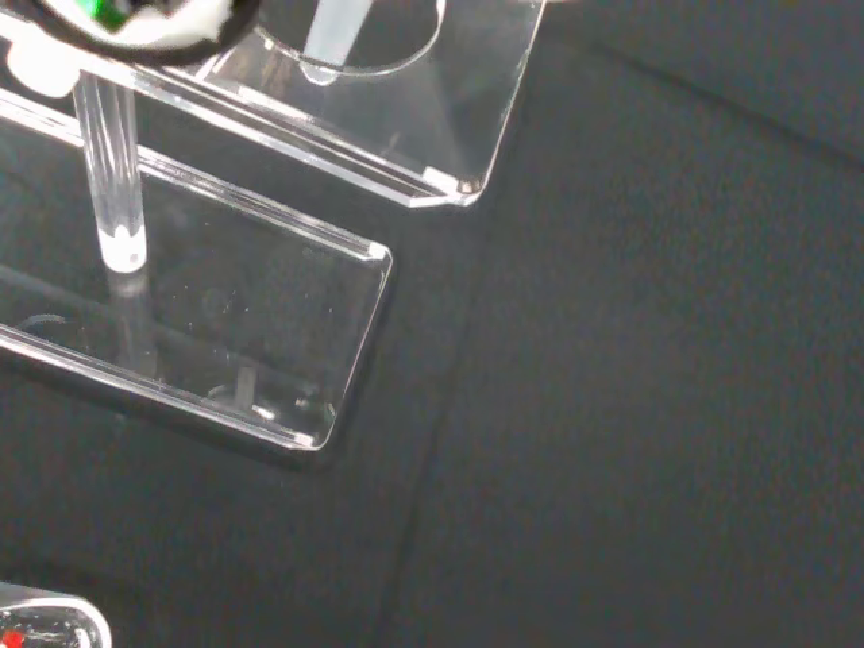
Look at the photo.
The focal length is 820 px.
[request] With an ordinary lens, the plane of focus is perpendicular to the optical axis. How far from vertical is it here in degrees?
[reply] 63
